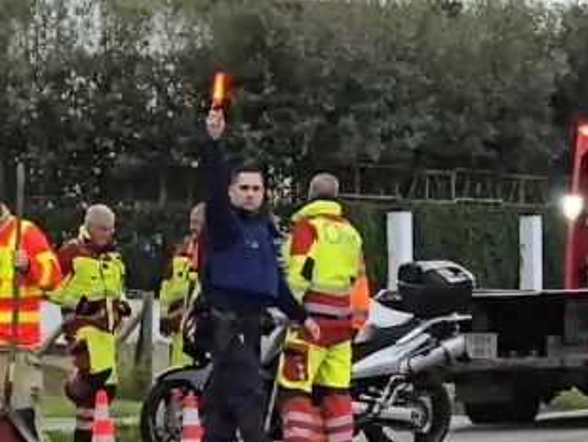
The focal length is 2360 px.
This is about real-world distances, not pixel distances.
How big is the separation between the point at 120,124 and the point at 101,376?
1941 centimetres

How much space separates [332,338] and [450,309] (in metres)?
2.23

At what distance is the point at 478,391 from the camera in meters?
20.9

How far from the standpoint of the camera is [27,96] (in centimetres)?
3601

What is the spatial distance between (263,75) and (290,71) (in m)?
0.42

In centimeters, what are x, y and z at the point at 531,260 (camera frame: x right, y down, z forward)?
(391, 64, 3881)

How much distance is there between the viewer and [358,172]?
37018mm

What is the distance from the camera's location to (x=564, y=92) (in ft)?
136

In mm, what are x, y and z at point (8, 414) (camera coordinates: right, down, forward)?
(-1585, 1072, 13047)

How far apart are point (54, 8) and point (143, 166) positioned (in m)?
3.20

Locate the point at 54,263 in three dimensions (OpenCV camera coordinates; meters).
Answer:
(-1.35, 0.24, 13.29)

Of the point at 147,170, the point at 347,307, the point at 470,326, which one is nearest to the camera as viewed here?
the point at 347,307

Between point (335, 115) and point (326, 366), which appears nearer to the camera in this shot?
point (326, 366)

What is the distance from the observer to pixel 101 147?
36.5 m

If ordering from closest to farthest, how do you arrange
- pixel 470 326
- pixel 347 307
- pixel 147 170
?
pixel 347 307, pixel 470 326, pixel 147 170

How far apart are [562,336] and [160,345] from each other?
474 cm

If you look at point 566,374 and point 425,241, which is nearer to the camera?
point 566,374

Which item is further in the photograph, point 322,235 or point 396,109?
point 396,109

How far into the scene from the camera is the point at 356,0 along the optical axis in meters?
38.2

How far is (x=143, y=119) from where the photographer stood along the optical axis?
36107 millimetres

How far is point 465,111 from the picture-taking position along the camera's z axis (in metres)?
38.6

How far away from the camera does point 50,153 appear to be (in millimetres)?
36204

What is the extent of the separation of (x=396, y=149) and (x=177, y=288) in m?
20.3
